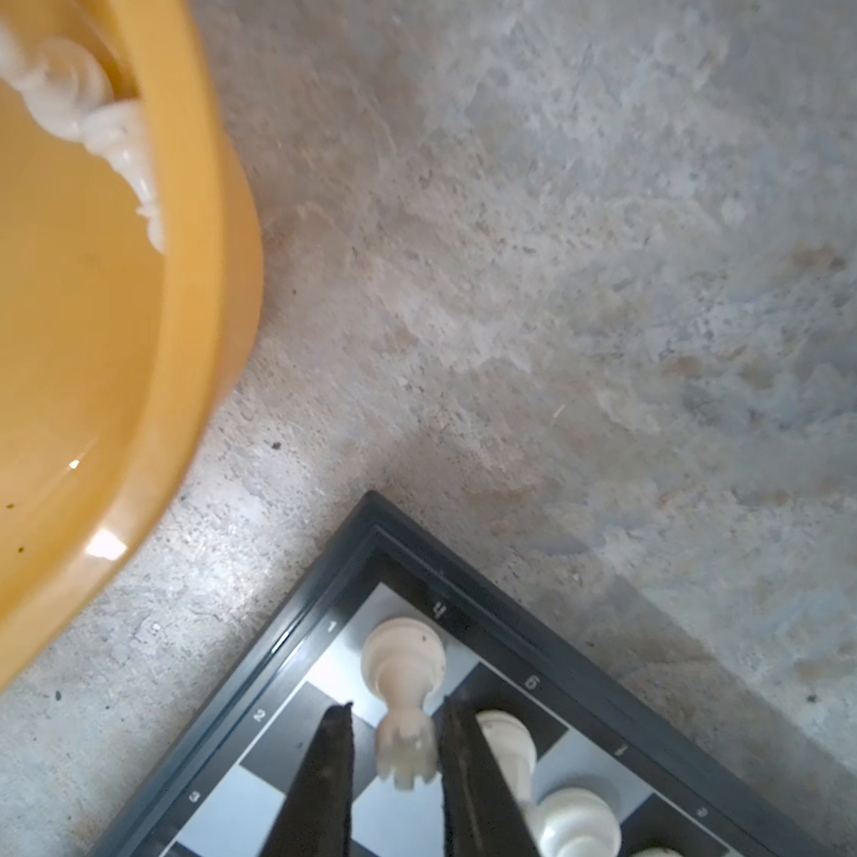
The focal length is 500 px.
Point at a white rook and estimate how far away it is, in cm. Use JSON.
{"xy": [404, 663], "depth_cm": 10.2}
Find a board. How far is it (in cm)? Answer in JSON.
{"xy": [592, 679], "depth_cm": 11.1}
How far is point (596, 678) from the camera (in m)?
0.112
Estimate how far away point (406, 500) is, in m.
0.123
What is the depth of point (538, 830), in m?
0.116
